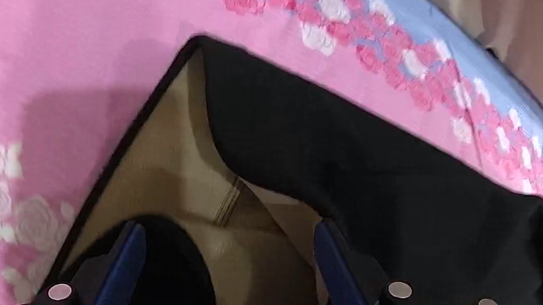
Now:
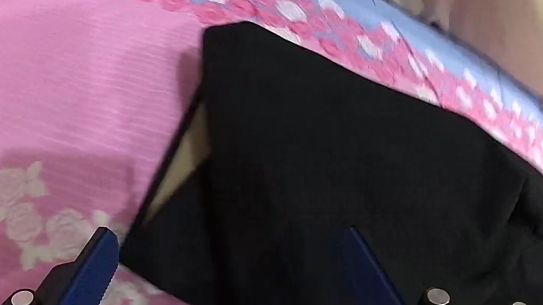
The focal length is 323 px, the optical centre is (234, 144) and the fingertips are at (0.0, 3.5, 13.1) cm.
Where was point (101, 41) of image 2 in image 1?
[111, 16]
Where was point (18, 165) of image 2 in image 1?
[1, 142]
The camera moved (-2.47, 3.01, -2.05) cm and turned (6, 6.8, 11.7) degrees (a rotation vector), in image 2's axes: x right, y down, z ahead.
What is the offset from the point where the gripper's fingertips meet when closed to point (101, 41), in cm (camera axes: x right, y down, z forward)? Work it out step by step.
Same point in image 1: (111, 16)
Lens distortion: large, but it has little effect on this depth
Without the rotation = (111, 16) rotated by (-6, -6.8, -11.7) degrees = (49, 79)
Parallax in x = 49 - 101 = -52 px
Pixels from centre = 49 - 234 = -185 px
Depth = (focal length * move right - pixels from centre * move ahead) / parallax = (323 * (-2.47) - (-185) * (-2.05)) / (-52) = (-797.81 - 379.25) / (-52) = -1177.06 / (-52) = 22.6 cm
Right of the camera ~ -10.4 cm
Down from the camera ~ -8.0 cm
From the fingertips = (right, down, depth) - fingertips = (-10.4, -8.0, 22.6) - (0.0, 3.5, 13.1) = (-10.4, -11.5, 9.5) cm
Between the fingers? no
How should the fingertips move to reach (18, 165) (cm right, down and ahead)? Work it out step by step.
Same point in image 1: (1, 142)
Lens distortion: too large to triangulate
Estimated depth ~ 15.1 cm
Right of the camera ~ -12.1 cm
Down from the camera ~ 1.2 cm
From the fingertips = (right, down, depth) - fingertips = (-12.1, 1.2, 15.1) - (0.0, 3.5, 13.1) = (-12.1, -2.3, 2.0) cm
Between the fingers? no
